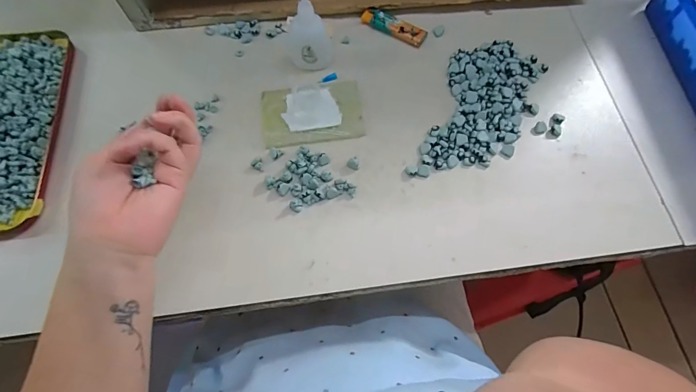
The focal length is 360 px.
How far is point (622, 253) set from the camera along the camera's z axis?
341 mm

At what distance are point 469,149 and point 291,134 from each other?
7.28 inches

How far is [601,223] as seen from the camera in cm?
35.1

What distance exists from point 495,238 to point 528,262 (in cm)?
3.5

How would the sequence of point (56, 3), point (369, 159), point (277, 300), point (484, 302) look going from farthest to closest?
point (484, 302), point (56, 3), point (369, 159), point (277, 300)

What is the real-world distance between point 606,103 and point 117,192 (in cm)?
48.2

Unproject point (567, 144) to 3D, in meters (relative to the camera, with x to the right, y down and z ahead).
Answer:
(0.233, -0.055, 0.381)

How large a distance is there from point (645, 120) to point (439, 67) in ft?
0.76

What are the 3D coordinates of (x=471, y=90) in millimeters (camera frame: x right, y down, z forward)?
(135, -116, 394)

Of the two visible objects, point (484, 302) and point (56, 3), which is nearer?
point (56, 3)

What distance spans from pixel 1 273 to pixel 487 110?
0.50 meters

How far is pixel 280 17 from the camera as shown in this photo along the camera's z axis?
433mm

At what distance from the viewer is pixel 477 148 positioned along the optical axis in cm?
37.2

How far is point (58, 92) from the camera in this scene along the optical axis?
39.5 centimetres

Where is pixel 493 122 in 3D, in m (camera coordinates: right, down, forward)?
(0.154, -0.078, 0.381)

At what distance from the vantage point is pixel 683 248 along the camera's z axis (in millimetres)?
341

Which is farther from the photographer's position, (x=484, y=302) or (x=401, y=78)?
(x=484, y=302)

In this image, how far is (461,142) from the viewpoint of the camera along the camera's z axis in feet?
1.22

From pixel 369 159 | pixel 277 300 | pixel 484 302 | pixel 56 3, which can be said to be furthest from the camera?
pixel 484 302

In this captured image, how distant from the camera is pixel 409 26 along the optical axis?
0.43m

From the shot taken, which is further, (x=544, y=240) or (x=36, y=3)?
(x=36, y=3)

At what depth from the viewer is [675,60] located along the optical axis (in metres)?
0.41

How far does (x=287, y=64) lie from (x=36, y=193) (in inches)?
10.95
